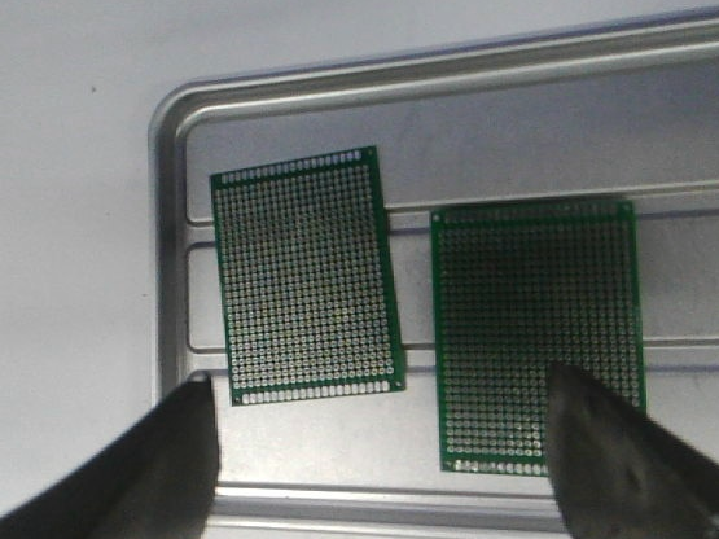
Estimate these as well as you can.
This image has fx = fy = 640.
**How far away does the point at column 92, row 401 sit from the point where this was shot? [meters]**
Approximately 0.238 m

**I'm wondering how far the point at column 459, row 175 is from the point at column 500, row 498. [meters]**
Approximately 0.101 m

**How far is the point at column 682, row 302 from me, looking through this camera? [meters]**
Approximately 0.187 m

**What's the distance to the point at column 376, row 229 from the camera position? [meters]**
Approximately 0.210 m

**Can you tell how far the point at column 435, row 518 is from the camera? [meters]**
Approximately 0.203 m

